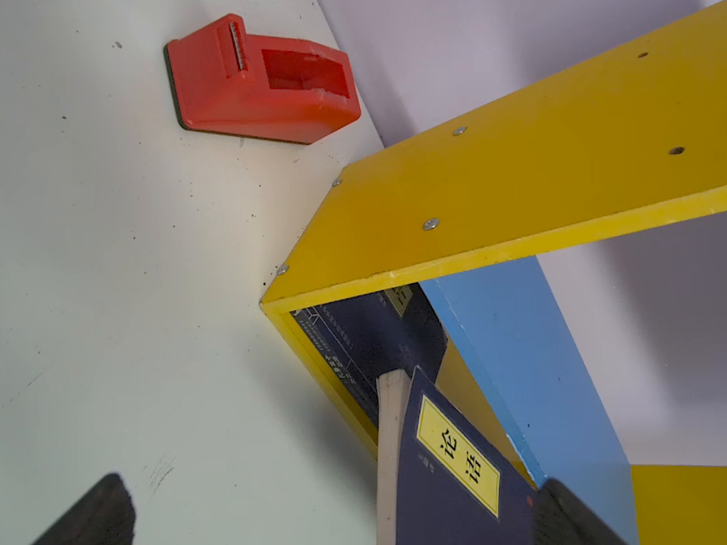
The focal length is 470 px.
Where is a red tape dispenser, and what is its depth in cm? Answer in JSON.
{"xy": [251, 85], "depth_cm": 32.3}
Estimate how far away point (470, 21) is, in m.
0.524
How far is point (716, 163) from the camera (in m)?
0.207
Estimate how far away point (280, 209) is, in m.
0.411
